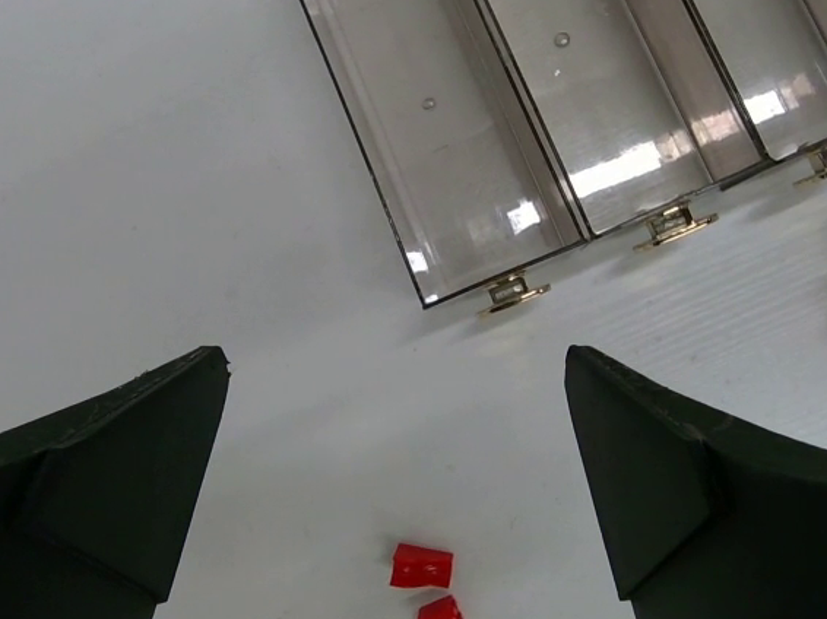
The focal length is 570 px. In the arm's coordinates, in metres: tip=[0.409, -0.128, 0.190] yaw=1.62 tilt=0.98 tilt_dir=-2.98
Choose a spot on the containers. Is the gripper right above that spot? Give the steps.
Containers: at (453, 127)
Going straight down, the gripper lands at: (456, 347)
Offset right in the image ~ 0.001 m
Offset up in the image ~ 0.124 m
Image right, in the arm's axes = (cos(yaw), sin(yaw)) = (cos(1.62), sin(1.62)) = (-0.049, 0.999)
Image up, in the arm's axes = (-sin(yaw), cos(yaw)) = (-0.999, -0.049)
Move = offset right * image right + offset up * image up = 0.001 * (-0.049, 0.999) + 0.124 * (-0.999, -0.049) = (-0.124, -0.005) m
Goal = tip + move = (0.409, -0.128) + (-0.124, -0.005) = (0.285, -0.133) m
Length of the move = sqrt((-0.124)**2 + (-0.005)**2) = 0.124 m
Lined up (within 0.02 m)? 0.124 >= 0.02, so no
